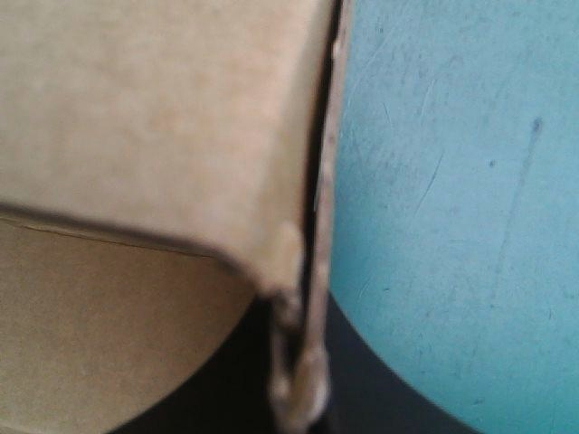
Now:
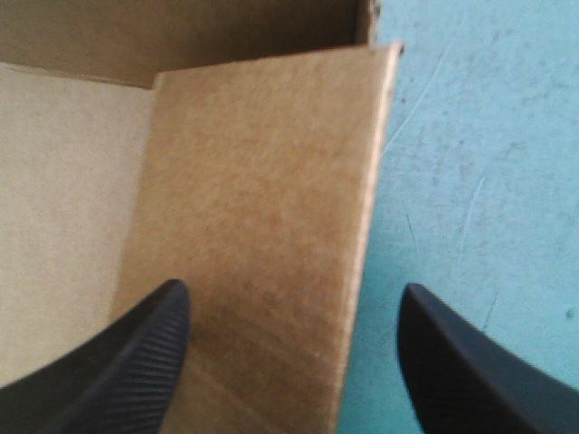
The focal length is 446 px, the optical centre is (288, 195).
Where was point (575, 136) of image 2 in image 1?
[495, 46]
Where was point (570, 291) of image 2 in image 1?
[492, 149]
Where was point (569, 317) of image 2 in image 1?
[492, 165]
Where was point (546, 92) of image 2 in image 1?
[476, 18]
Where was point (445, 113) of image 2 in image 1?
[409, 34]
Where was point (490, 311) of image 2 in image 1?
[439, 164]
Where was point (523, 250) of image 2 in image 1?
[460, 123]
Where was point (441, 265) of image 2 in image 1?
[407, 135]
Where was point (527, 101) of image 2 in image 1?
[463, 25]
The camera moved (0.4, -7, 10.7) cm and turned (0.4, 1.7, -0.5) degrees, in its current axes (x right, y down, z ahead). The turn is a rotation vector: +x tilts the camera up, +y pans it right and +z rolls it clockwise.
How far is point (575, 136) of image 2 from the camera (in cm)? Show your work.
Match in image 1: (495, 46)
Lens distortion: small
Without the rotation = (495, 46) rotated by (-0.4, -1.7, 0.5) degrees = (480, 53)
Disparity in x = 480 − 575 = -95 px
Pixels from centre = 480 − 288 = 192 px
Depth = (focal length × move right − pixels from centre × move ahead) ÷ disparity = (446 × 0.4 − 192 × 10.7) ÷ (-95) = (178.4 − 2054.4) ÷ (-95) = -1876 ÷ (-95) = 19.7 cm
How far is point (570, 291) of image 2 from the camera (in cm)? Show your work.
Match in image 1: (492, 149)
Lens distortion: small
Without the rotation = (492, 149) rotated by (-0.4, -1.7, 0.5) degrees = (476, 154)
Disparity in y = 154 − 291 = -137 px
Pixels from centre = 154 − 195 = -41 px
Depth = (focal length × move down − pixels from centre × move ahead) ÷ disparity = (446 × (-7) − (-41) × 10.7) ÷ (-137) = (-3122 − (-438.7)) ÷ (-137) = -2683.3 ÷ (-137) = 19.6 cm
